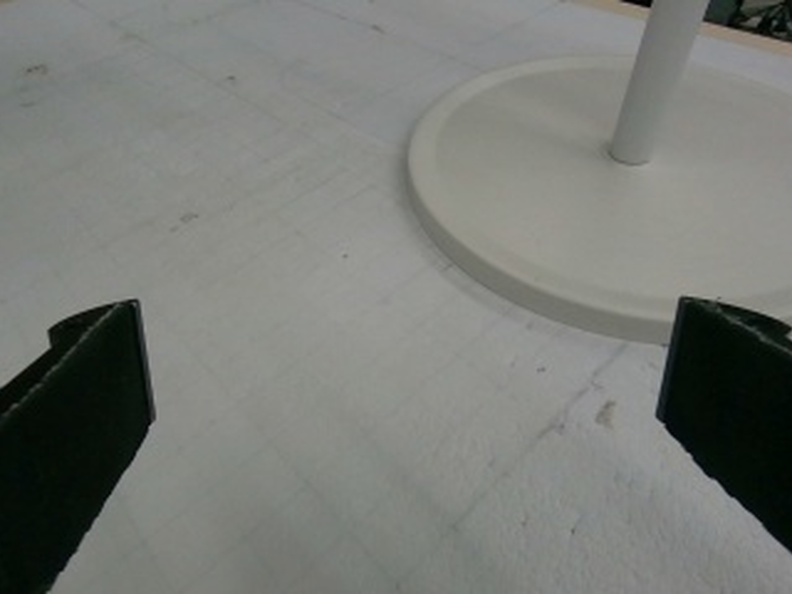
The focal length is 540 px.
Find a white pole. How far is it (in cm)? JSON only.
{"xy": [647, 107], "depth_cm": 22.9}
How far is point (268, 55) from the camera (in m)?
0.379
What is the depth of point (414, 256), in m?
0.232
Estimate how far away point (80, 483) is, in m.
0.072
